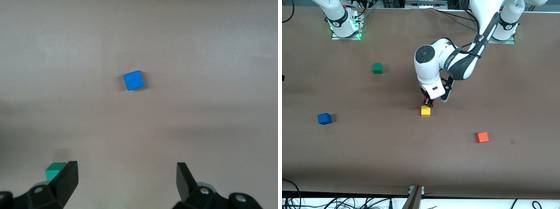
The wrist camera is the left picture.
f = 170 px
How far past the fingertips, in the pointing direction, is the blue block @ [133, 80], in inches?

13.5 in

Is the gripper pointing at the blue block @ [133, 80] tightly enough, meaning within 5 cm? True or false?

false

